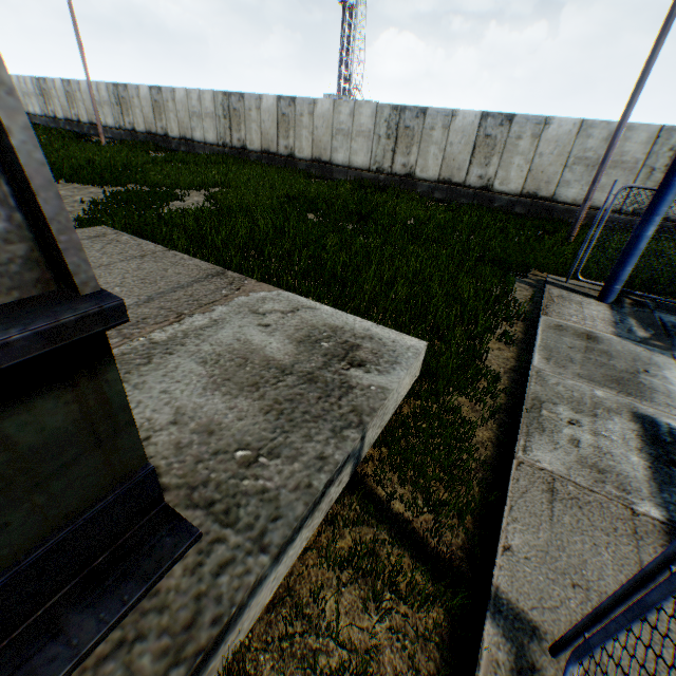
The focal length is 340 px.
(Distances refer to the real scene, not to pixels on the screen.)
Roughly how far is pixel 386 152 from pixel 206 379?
17040 mm

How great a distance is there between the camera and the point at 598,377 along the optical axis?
4746mm

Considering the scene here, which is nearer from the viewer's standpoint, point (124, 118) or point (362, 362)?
point (362, 362)

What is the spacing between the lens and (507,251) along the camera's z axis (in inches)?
372

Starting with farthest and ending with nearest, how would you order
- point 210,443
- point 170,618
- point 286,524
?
point 210,443 > point 286,524 > point 170,618

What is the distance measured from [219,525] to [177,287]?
143 inches

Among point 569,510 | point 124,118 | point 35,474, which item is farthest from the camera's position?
point 124,118

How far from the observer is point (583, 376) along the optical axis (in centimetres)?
473

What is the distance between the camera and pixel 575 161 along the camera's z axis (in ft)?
43.7

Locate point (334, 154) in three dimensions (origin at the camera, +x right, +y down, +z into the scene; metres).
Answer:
(-0.20, -9.87, 18.20)

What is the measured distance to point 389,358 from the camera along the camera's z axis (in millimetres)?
3801

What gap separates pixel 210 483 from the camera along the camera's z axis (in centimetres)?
234

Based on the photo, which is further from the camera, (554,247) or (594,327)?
(554,247)

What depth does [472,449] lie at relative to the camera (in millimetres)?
3682

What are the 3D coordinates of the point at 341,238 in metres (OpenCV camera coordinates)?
(0.09, -2.48, 8.41)

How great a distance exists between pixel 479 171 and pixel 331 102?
8.28 metres

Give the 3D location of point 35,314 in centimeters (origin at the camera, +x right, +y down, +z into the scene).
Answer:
(-103, -8, 115)

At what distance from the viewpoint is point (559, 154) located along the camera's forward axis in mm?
13484

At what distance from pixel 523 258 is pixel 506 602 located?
28.9 feet

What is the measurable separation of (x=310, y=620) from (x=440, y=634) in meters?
0.90

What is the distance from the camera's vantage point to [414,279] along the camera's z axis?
6.82 meters

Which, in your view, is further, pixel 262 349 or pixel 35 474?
pixel 262 349

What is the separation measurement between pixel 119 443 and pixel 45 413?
0.44 m
